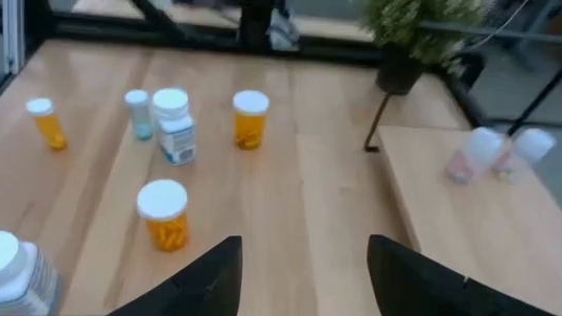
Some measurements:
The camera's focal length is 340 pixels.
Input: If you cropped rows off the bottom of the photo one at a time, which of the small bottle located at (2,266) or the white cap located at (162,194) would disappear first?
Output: the small bottle
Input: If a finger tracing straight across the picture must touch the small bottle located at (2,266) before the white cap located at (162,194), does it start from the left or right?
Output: left
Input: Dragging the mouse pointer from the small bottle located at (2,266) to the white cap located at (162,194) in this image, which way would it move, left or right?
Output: right
